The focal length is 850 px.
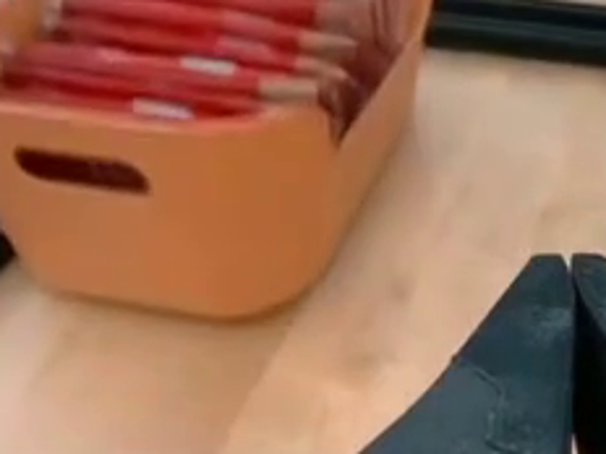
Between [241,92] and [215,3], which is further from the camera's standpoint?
[215,3]

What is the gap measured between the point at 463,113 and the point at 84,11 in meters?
0.24

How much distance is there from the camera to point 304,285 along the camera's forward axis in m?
0.41

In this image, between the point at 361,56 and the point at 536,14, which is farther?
the point at 536,14

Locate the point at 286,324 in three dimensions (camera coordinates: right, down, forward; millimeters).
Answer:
(-6, 46, 416)

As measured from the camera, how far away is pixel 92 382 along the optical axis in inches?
15.89

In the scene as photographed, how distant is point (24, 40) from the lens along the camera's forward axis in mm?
448

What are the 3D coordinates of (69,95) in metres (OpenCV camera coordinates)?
(-0.102, -0.060, 0.410)

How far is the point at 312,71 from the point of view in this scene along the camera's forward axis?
1.313 ft

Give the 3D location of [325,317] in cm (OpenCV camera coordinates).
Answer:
(1.2, 4.3, 41.7)

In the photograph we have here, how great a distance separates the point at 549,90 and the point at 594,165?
0.309ft

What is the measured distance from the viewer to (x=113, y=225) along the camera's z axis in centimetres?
38.4

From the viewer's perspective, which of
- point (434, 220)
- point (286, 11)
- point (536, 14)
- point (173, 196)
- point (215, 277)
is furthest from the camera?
point (536, 14)

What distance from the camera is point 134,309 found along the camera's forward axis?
436 millimetres

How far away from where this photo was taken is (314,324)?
413 millimetres

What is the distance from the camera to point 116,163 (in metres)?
0.37

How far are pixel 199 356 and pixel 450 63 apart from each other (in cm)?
30.7

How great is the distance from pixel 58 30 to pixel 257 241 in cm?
16.1

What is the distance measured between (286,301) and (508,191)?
0.494 feet

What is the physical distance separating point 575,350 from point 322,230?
0.32 metres

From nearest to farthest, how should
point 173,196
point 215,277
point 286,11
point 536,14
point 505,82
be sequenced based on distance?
point 173,196 < point 215,277 < point 286,11 < point 505,82 < point 536,14

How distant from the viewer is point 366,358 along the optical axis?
392mm
